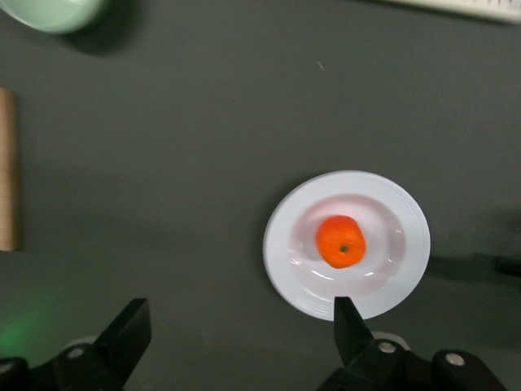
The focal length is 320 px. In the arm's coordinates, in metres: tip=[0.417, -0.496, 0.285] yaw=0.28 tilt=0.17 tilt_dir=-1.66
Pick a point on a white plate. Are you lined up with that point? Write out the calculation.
White plate: at (391, 220)
Where the gripper would land: (267, 194)
Gap right in the image: about 0.165 m
Gap up in the image: about -0.032 m
Image right, in the arm's axes = (cos(yaw), sin(yaw)) = (cos(0.28), sin(0.28)) = (0.961, 0.276)
Image up, in the arm's axes = (-sin(yaw), cos(yaw)) = (-0.276, 0.961)
Move = gap right * image right + gap up * image up = 0.165 * (0.961, 0.276) + (-0.032) * (-0.276, 0.961) = (0.167, 0.015) m
Goal = tip + move = (0.417, -0.496) + (0.167, 0.015) = (0.584, -0.481) m
Length of the move = sqrt(0.167^2 + 0.015^2) = 0.168 m
Lined up (within 0.02 m)? 0.168 >= 0.02, so no
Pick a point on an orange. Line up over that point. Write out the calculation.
Orange: at (339, 238)
Where the gripper would land: (267, 194)
Gap right in the image: about 0.090 m
Gap up in the image: about -0.045 m
Image right, in the arm's axes = (cos(yaw), sin(yaw)) = (cos(0.28), sin(0.28)) = (0.961, 0.276)
Image up, in the arm's axes = (-sin(yaw), cos(yaw)) = (-0.276, 0.961)
Move = gap right * image right + gap up * image up = 0.090 * (0.961, 0.276) + (-0.045) * (-0.276, 0.961) = (0.099, -0.018) m
Goal = tip + move = (0.417, -0.496) + (0.099, -0.018) = (0.516, -0.514) m
Length of the move = sqrt(0.099^2 + (-0.018)^2) = 0.101 m
Lined up before the move (within 0.02 m)? 0.101 >= 0.02, so no
